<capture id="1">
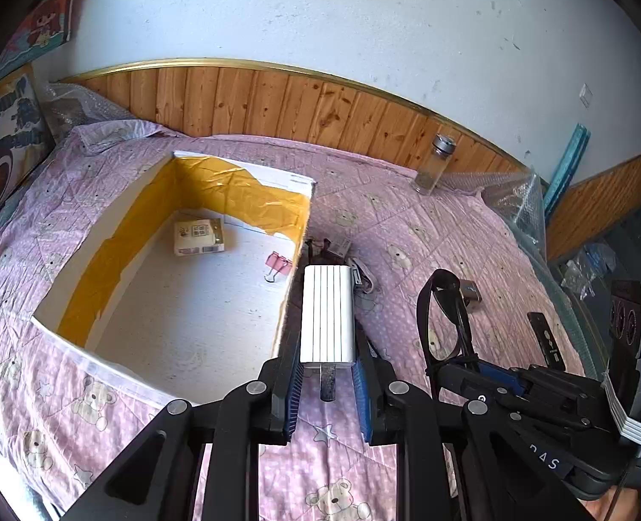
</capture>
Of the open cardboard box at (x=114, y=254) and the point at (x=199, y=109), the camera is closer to the open cardboard box at (x=114, y=254).
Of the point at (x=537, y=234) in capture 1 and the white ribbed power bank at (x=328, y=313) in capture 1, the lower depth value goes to the white ribbed power bank at (x=328, y=313) in capture 1.
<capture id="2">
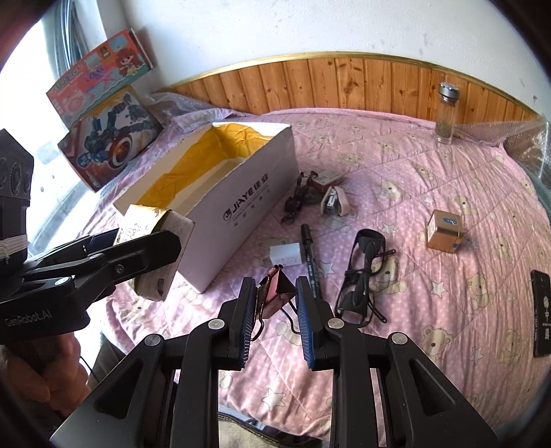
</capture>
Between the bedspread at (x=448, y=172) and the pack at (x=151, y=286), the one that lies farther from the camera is the bedspread.
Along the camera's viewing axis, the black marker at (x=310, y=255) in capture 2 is 29.8 cm out.
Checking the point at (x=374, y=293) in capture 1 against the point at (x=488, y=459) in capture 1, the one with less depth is the point at (x=488, y=459) in capture 1.
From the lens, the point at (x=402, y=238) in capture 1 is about 52.6 cm away.
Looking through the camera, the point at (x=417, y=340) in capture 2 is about 19.2 cm away.
